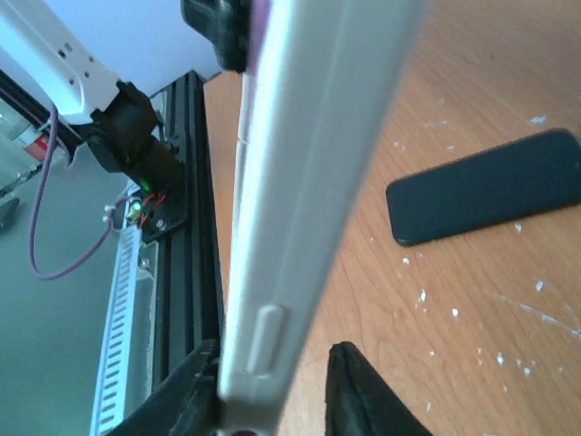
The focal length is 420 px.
The point at x=78, y=108 and the point at x=177, y=410: distance? I need it in cm. A rough figure will do.
It comes to 44 centimeters.
Give me the depth of the point at x=177, y=410. I need it in cm. A rough figure will do.
6 centimeters, roughly.
Depth-wise, which is further back, the point at x=451, y=358 or the point at x=170, y=337?
The point at x=170, y=337 is farther.
